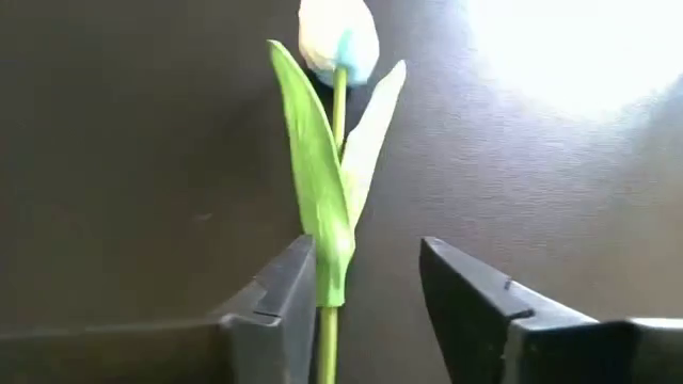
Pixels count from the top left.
Quick one: depth of the stem seen at (328, 341)? Roughly is fine. Say it as you would aloud.
Ten centimetres

whether the point at (419, 190) is farther from the viewer than the point at (425, 352)
Write 1 for yes and 0 for no.
1

If I'm looking through this camera, how far away is the point at (15, 106)? Roughly is fine. Say it as you would aloud.
Fourteen centimetres

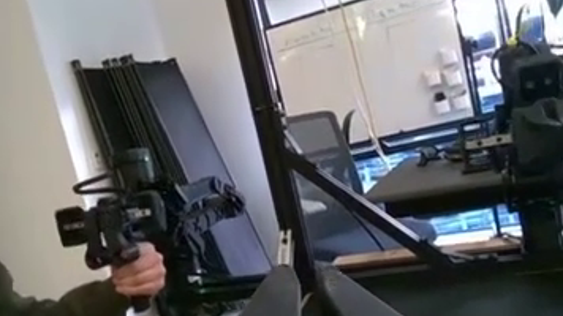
Quick one: depth of the point at (462, 173)? Roughly is fine. Say it as you would aloud.
One hundred twenty-three centimetres

whether the point at (188, 86) is farther from the viewer than the point at (73, 124)
Write 1 for yes and 0 for no.
1

If I'm looking through this camera, how far away is the point at (479, 168)? Roughly is fine. Say it as you would aloud.
One hundred twenty centimetres

